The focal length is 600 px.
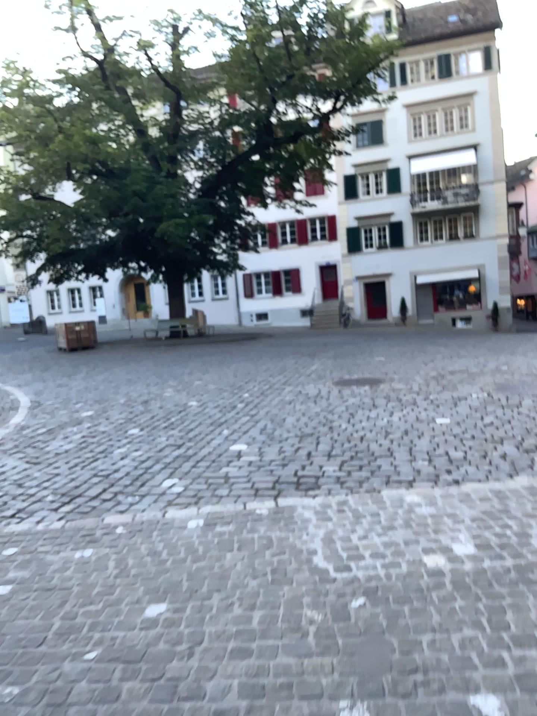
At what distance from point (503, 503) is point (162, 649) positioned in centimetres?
227

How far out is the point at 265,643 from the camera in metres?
2.34

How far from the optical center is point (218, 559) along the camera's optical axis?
10.3 feet

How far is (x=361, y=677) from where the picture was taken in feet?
6.91

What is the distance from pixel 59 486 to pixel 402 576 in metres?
2.91

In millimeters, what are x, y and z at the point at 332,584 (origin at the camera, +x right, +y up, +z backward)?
(303, -1085, -2779)

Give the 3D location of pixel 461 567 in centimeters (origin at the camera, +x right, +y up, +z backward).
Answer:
(93, -104, -287)

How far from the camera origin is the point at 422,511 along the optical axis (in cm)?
365

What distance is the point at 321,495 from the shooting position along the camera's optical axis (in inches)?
162

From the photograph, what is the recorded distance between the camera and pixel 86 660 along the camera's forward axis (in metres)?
2.30

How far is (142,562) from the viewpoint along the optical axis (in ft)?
10.4

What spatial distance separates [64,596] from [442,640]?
1714mm

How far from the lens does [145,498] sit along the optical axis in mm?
4289

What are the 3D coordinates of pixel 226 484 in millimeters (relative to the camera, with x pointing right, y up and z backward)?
(-303, -996, -4469)

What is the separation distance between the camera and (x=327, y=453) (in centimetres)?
489

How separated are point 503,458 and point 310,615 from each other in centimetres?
225
